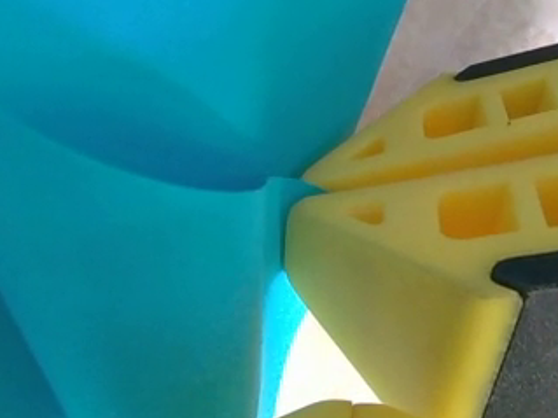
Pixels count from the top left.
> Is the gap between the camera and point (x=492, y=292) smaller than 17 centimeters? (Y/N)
Y
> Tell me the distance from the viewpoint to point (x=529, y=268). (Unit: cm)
7.0 centimeters
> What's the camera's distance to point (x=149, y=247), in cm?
8.8 centimeters
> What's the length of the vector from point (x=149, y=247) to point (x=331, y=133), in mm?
43 millimeters
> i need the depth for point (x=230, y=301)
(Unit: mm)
100 millimeters
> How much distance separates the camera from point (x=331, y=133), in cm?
11.9 centimeters
